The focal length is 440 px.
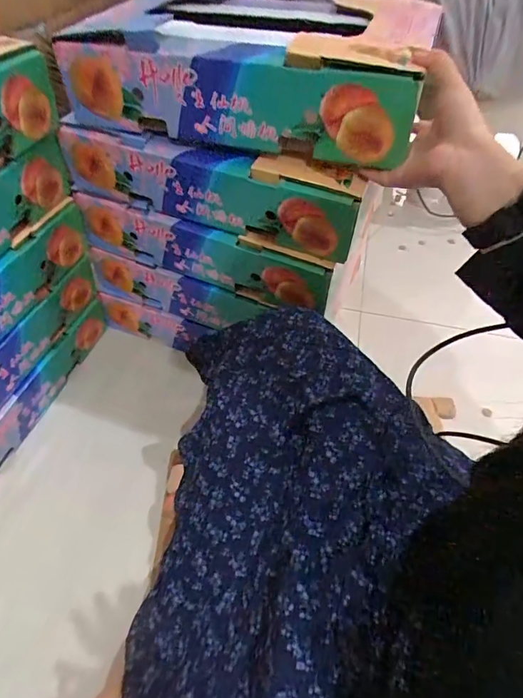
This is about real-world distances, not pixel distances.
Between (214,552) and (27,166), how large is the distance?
0.496 metres

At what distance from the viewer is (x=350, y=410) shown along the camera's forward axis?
1.449ft

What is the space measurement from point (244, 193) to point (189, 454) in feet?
1.033

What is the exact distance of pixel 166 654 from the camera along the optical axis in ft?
1.427

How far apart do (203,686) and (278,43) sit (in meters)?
0.604

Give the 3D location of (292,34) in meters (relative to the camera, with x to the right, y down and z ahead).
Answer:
(0.032, -0.324, 0.450)

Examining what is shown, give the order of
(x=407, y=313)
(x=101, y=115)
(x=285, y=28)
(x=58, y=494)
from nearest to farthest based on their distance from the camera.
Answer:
(x=285, y=28) < (x=101, y=115) < (x=58, y=494) < (x=407, y=313)

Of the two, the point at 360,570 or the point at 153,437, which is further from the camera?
the point at 153,437

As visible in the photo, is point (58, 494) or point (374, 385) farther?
point (58, 494)

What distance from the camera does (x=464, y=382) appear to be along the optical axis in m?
0.745

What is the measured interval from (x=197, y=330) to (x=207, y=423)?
0.286m

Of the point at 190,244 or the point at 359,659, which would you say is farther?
the point at 190,244

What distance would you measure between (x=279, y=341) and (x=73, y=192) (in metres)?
0.388

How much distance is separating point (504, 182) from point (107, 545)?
658 mm

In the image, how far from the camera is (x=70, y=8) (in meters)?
1.008

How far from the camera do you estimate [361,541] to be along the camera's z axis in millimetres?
376

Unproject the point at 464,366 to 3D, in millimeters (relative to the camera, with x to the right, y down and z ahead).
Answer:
(336, 29, 736)

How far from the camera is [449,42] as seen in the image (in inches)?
31.05

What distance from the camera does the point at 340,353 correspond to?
480 mm

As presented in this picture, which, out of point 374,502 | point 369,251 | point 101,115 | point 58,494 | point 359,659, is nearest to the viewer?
point 359,659

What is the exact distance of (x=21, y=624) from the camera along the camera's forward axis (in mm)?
575

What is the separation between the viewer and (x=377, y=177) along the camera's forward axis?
46.8 cm

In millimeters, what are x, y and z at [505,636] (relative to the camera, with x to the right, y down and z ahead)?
(183, 216, 339)
